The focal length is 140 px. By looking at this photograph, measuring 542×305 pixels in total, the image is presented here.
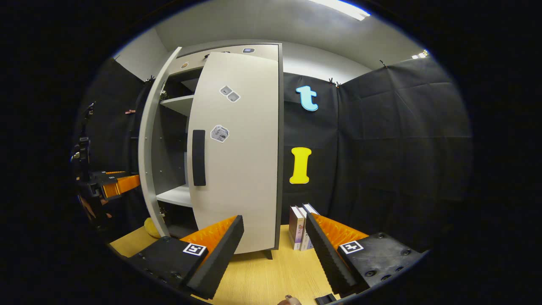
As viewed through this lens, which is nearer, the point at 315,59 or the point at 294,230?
the point at 294,230

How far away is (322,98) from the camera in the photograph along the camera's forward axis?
1.112m

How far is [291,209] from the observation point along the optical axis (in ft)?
2.236

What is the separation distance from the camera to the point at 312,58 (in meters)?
1.167

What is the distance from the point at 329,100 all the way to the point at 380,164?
81.5 cm

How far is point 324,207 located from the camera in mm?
1145

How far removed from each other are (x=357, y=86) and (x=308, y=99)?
1.601 ft

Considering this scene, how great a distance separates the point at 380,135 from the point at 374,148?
117 mm

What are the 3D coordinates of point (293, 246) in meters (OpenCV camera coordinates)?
(0.117, 0.553, 0.575)

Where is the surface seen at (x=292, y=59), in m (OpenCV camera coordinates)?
(0.233, -1.199, 1.129)

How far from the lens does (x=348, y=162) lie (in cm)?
100.1

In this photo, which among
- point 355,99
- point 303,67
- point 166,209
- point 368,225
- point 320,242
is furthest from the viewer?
point 303,67

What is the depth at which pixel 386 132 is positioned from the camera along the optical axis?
25.39 inches

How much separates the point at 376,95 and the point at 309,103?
603mm

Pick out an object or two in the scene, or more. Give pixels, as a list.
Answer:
- black cloth wall (394, 148)
- light wooden bench (262, 279)

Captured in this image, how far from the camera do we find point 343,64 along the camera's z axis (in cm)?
122.4

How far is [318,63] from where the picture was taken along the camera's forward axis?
1174 millimetres

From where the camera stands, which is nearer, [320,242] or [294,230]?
[320,242]
